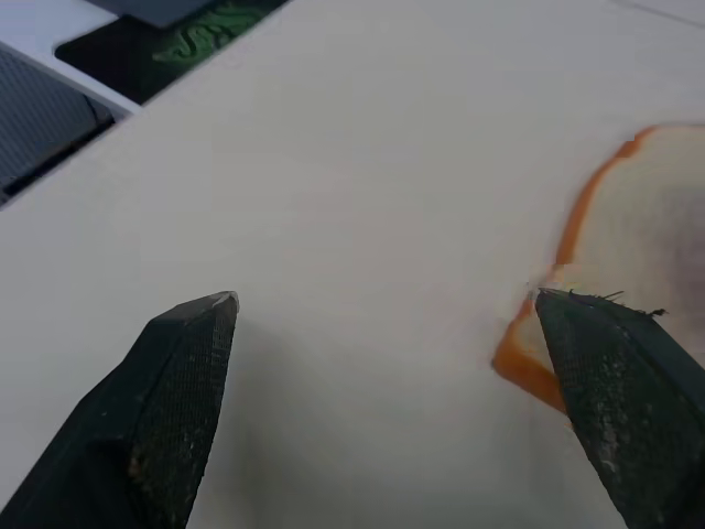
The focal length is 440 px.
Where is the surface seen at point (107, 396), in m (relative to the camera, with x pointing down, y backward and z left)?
(0.019, -0.061, 0.035)

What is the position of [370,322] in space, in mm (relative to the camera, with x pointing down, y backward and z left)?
(16, -124, -5)

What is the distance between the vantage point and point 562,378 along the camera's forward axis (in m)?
0.09

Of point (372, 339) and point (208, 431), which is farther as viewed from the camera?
point (372, 339)

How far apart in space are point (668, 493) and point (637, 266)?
3.75 inches

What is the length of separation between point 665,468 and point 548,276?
0.260ft

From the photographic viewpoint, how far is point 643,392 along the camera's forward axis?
6.5 centimetres

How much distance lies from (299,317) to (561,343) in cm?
6.6

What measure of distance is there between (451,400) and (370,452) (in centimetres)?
2.5

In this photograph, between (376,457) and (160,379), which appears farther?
(376,457)

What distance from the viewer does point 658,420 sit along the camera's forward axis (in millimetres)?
62

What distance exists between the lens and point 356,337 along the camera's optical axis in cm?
12.0

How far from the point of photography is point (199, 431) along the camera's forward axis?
76 millimetres

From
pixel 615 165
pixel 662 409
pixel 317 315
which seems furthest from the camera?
pixel 615 165

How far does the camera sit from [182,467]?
0.226ft

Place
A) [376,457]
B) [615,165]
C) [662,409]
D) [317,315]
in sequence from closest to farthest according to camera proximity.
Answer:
[662,409] < [376,457] < [317,315] < [615,165]

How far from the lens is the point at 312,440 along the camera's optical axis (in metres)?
0.10

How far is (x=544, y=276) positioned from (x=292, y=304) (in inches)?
3.03

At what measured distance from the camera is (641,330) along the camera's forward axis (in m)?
0.07

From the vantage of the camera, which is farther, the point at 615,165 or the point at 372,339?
the point at 615,165

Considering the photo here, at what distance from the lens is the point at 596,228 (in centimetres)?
14.6

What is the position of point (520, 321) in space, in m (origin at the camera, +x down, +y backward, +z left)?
(0.016, -0.122, -0.047)

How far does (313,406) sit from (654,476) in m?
0.07
